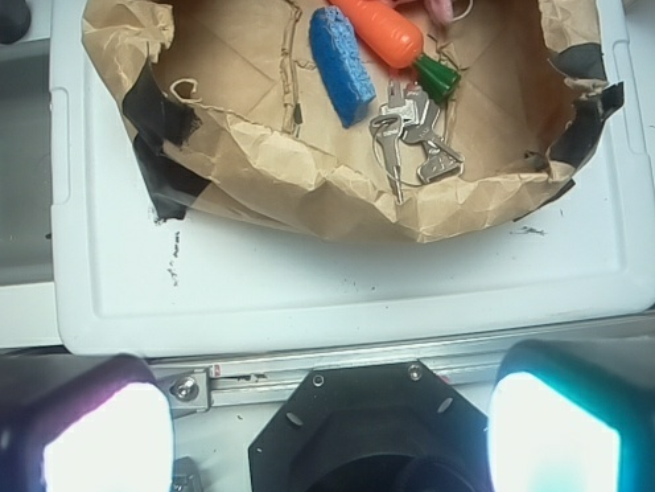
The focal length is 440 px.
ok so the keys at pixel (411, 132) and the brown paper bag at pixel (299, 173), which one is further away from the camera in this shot the keys
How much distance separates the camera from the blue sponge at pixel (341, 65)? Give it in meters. about 0.280 m
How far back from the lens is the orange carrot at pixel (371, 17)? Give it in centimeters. about 28.4 cm
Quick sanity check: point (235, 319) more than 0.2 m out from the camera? yes
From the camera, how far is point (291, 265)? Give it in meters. about 0.337 m
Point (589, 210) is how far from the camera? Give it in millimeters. about 343 mm
